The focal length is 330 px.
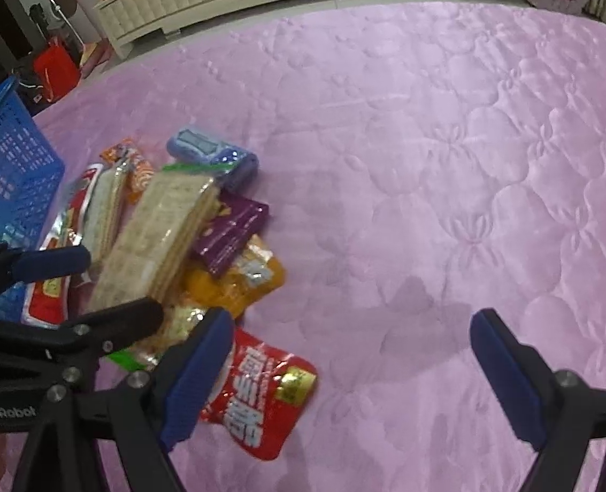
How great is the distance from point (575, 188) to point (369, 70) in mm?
188

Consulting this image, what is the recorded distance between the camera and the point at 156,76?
323mm

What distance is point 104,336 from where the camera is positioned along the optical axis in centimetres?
10.8

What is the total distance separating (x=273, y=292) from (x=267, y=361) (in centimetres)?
4.0

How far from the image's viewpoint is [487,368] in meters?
0.09

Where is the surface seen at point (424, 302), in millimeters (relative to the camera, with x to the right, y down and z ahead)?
(62, 30, 159)

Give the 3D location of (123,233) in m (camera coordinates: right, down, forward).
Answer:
(-0.113, -0.005, 0.183)

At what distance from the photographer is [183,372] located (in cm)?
8.1

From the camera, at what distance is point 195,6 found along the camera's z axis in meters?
1.17

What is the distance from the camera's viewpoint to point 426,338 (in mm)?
152

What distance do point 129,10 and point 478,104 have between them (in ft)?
5.60

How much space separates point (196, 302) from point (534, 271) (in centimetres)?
18.6

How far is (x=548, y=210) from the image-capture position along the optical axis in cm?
15.9

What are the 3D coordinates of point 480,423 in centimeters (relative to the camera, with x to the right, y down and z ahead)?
(8.2, 9.0, 12.6)

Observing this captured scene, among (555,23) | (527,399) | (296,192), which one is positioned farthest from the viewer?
(555,23)

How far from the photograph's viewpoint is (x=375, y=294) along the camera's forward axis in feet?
0.55

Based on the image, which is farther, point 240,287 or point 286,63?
point 286,63

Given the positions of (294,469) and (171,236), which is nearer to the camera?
(294,469)

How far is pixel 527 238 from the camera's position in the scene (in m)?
0.16

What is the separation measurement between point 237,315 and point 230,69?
24.1cm

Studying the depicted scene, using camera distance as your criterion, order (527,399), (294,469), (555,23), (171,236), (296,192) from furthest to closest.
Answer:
(555,23)
(296,192)
(171,236)
(294,469)
(527,399)

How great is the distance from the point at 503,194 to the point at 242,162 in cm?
16.6

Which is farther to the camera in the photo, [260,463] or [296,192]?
[296,192]
